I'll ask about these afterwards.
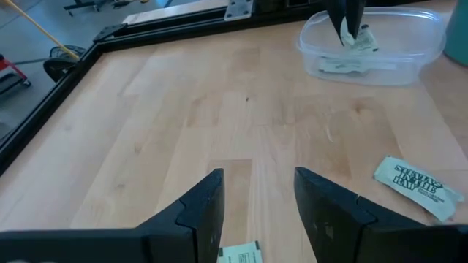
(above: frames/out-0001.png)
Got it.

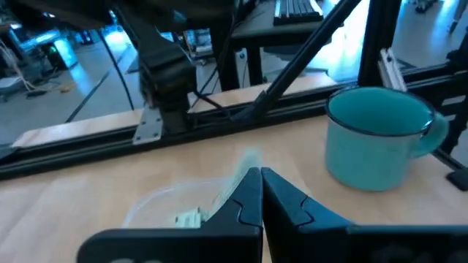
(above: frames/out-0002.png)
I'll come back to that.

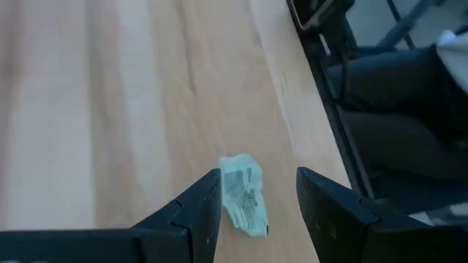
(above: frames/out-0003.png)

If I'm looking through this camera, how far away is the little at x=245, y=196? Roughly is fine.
Roughly 17 cm.

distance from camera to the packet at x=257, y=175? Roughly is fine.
Roughly 18 cm.

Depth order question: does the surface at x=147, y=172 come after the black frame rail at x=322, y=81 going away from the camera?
No.

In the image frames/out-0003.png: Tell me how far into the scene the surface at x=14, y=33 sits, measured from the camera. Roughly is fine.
Roughly 16 cm.

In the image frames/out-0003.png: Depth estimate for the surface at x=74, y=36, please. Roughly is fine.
Roughly 17 cm.

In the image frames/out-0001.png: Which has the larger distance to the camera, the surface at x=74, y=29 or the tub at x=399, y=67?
The surface at x=74, y=29.

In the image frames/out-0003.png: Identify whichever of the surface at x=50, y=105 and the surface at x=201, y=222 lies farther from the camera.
The surface at x=50, y=105.

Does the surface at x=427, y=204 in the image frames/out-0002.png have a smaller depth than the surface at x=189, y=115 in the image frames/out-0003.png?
No.

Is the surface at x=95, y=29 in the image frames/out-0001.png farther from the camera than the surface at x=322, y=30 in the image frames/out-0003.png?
Yes.

